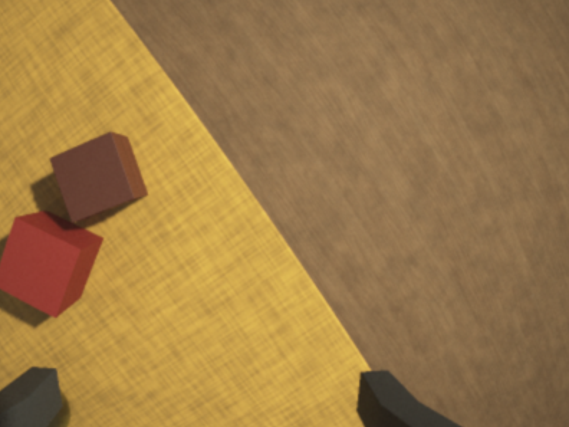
Query: Can you tell if the block near [98, 176] is more than 60 cm away from the camera?
Result: No.
Query: How far is the spot at [492, 125] from where the picture was taken, in cm?
Result: 132.0
Query: Which is the closer of the two, the spot at [144, 217] or the spot at [421, 154]?
Result: spot at [144, 217]
Query: From the camera, how far is the spot at [125, 394], in cm?
Result: 35.1
Query: Estimate the camera's range to the spot at [2, 144]. In cm, please.
Result: 32.3
Query: Quick one: depth of the spot at [58, 204], in cm?
Result: 33.2
